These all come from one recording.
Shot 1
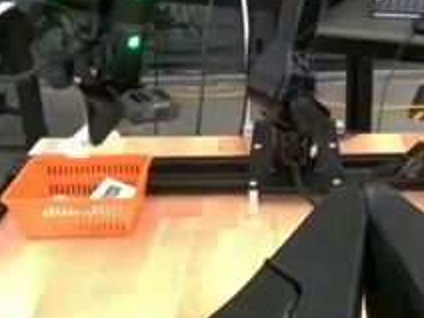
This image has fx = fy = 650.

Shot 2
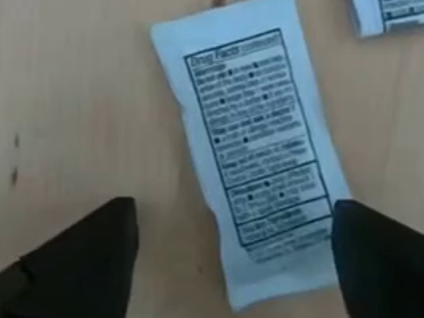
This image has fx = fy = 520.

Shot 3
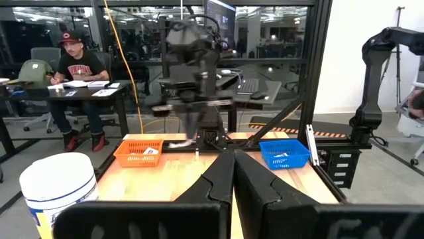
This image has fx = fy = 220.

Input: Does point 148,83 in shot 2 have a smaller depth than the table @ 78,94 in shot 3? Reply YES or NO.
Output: YES
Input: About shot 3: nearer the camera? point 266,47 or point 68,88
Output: point 68,88
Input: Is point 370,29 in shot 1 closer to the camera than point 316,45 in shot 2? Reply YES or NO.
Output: NO
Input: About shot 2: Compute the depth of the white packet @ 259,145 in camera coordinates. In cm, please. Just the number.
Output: 11.2
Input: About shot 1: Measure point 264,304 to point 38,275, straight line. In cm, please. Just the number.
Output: 68.5
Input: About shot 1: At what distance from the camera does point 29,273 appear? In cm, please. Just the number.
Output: 72.3
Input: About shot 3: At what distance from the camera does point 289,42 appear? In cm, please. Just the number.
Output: 333.8
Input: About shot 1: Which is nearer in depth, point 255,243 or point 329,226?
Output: point 329,226
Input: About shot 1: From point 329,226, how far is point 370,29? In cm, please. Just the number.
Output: 120.9
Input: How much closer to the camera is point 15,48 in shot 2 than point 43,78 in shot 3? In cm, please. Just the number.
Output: 244.5
